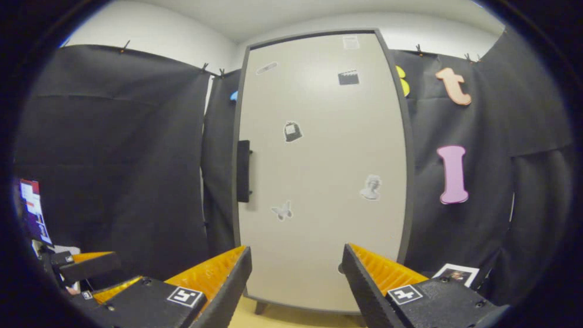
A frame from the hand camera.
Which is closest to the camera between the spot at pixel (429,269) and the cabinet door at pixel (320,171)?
The cabinet door at pixel (320,171), it seems.
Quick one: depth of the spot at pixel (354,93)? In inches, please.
The camera is 12.7 inches from the spot at pixel (354,93).
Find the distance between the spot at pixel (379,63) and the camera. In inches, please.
Somewhere near 11.9 inches.
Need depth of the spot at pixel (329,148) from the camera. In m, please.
Its depth is about 0.337 meters.
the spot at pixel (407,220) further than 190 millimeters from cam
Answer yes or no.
yes
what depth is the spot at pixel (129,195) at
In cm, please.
Maybe 80.5 centimeters.
